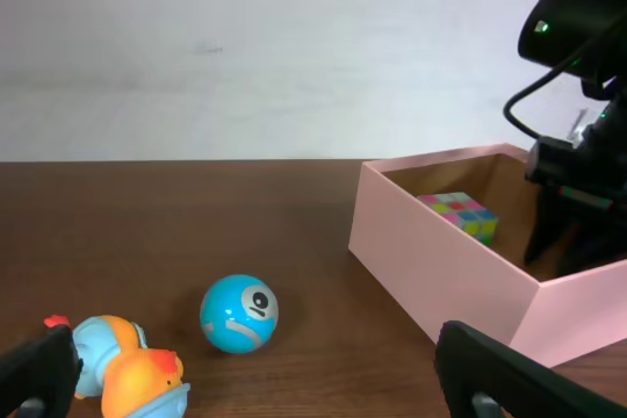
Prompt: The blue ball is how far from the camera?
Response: ~10.3 inches

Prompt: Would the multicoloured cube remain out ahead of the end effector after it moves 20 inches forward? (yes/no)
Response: no

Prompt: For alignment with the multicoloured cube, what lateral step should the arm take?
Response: right by 7.7 inches

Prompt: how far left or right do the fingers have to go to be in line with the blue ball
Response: left by 0.5 inches

